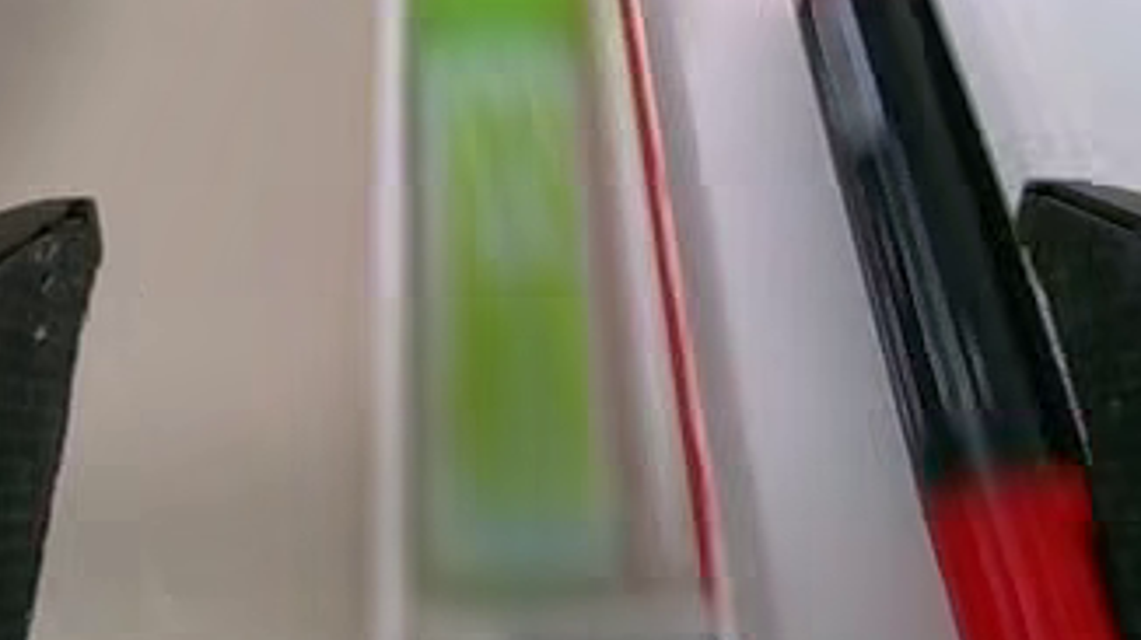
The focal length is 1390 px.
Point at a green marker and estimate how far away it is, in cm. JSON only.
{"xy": [519, 498], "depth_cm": 17.6}
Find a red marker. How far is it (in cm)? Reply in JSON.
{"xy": [1009, 494], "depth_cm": 16.1}
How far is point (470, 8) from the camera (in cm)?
22.2
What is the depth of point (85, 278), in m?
0.102
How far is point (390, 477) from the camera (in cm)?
18.1
